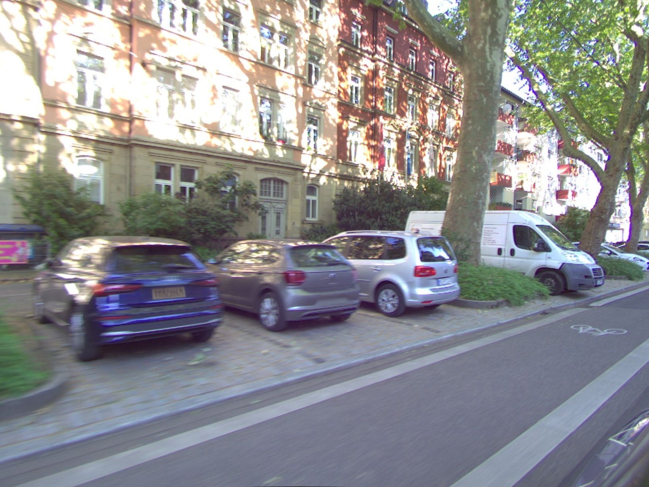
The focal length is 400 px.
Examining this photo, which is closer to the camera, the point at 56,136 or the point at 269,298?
the point at 269,298

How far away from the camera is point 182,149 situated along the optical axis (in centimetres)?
1605

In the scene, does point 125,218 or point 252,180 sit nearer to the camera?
point 125,218

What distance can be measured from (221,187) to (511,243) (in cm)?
1168

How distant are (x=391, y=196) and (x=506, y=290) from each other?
40.2 feet

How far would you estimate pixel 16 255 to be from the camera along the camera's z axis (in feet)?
33.5

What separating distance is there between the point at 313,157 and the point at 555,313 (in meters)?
15.3

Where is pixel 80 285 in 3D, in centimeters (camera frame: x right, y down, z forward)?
(-286, 47, 456)

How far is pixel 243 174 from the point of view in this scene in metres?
18.2

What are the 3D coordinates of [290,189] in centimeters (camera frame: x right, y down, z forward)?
(-174, -262, 2015)

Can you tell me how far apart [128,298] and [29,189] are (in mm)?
9042

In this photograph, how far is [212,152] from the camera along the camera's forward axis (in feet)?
55.5

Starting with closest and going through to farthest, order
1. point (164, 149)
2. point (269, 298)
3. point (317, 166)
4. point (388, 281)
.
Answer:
point (269, 298), point (388, 281), point (164, 149), point (317, 166)

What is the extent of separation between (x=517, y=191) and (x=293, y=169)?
93.6 feet

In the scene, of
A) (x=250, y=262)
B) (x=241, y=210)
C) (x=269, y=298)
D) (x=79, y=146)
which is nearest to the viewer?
(x=269, y=298)

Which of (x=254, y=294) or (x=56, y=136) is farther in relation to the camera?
(x=56, y=136)

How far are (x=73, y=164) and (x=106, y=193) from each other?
145cm

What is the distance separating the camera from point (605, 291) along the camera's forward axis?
1306 centimetres

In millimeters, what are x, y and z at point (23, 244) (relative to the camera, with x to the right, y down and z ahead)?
(-9461, 42, 12091)

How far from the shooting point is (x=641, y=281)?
16.5 meters

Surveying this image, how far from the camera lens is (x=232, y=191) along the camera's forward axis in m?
17.1

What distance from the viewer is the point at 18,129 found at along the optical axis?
1278cm

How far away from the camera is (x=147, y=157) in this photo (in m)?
15.2
